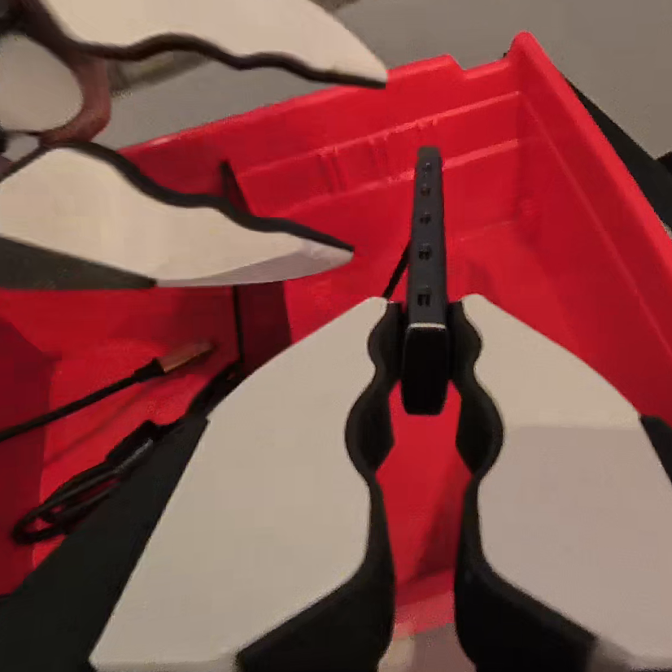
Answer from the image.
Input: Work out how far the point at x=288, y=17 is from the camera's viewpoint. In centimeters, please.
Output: It's about 17.5 cm away.
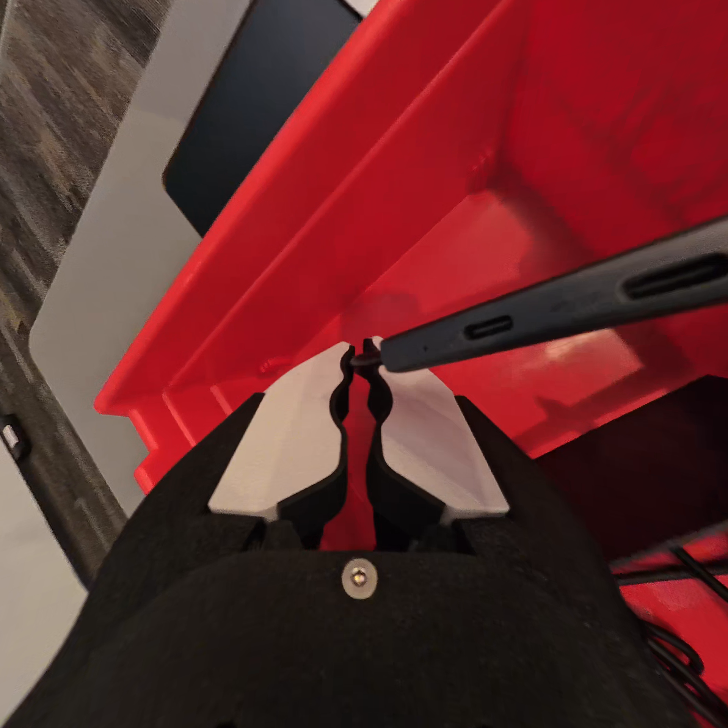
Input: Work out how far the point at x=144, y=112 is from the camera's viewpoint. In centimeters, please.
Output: It's about 23.8 cm away.
